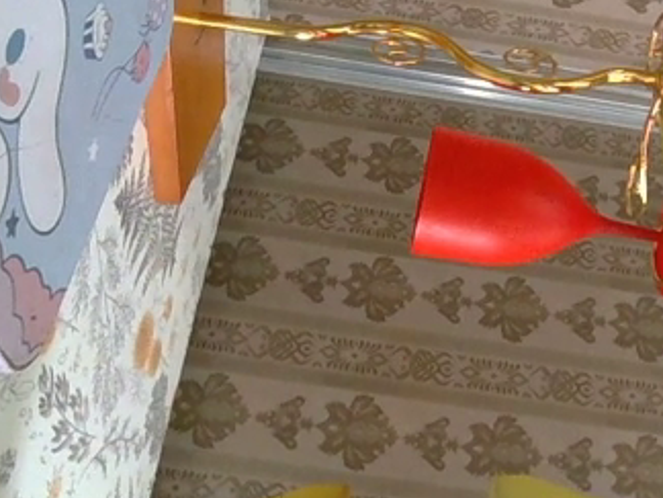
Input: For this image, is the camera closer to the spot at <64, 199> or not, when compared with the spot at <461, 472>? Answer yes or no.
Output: Yes.
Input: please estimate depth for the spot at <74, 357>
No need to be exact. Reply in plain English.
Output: Around 44 cm.
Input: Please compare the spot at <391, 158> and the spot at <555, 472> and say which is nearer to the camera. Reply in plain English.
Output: The spot at <555, 472> is nearer the lens.
